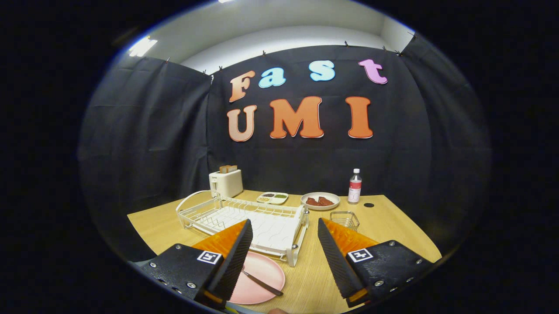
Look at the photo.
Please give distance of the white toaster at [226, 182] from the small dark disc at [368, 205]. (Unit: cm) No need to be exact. 73 centimetres
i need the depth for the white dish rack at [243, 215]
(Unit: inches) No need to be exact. 21 inches
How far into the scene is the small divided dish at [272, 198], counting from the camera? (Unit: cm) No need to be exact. 75 centimetres
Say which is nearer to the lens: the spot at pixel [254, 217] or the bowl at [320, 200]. the spot at pixel [254, 217]
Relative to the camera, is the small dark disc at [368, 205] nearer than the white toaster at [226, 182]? yep
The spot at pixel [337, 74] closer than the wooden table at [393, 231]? nope
